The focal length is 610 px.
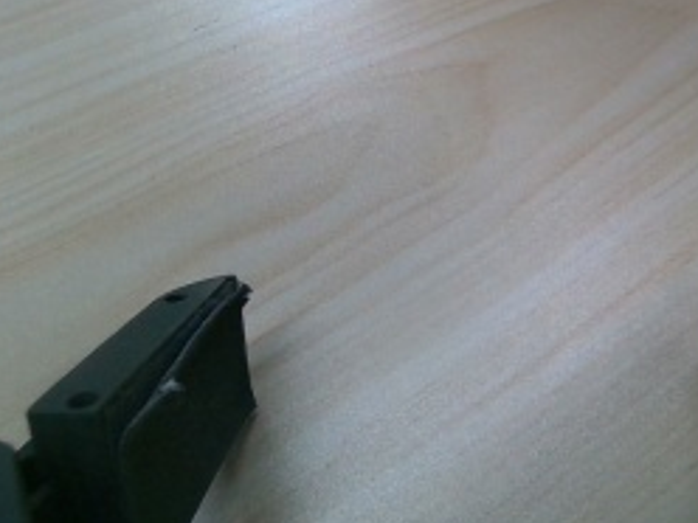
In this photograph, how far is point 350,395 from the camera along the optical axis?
10.4 cm

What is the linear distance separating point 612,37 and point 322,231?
84mm

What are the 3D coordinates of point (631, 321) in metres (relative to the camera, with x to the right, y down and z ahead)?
(0.051, 0.011, 0.104)

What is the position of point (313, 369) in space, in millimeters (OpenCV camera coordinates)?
(-6, 19, 107)

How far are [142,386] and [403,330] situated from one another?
0.051 m

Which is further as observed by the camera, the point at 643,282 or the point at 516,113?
the point at 516,113

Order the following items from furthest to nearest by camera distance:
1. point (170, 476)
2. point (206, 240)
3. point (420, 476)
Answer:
1. point (206, 240)
2. point (420, 476)
3. point (170, 476)

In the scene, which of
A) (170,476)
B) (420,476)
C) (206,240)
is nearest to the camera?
(170,476)

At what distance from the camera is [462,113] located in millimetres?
131

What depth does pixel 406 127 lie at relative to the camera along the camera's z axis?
13.1 cm

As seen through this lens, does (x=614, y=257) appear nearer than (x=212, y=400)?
No

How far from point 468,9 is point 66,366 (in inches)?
4.60

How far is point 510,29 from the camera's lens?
0.143 meters

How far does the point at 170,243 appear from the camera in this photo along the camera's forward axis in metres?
0.123

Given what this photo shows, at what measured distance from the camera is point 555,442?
9.5 cm

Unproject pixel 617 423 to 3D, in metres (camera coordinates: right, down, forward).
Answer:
(0.044, 0.027, 0.096)

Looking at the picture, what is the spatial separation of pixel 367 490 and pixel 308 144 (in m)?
0.071

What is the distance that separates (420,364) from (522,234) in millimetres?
33

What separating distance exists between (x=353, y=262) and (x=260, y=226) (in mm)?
20

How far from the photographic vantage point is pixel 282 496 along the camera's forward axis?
3.82 inches

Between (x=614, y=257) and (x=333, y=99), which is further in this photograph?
(x=333, y=99)

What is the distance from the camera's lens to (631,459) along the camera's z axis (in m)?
0.093

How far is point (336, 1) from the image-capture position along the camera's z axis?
153mm
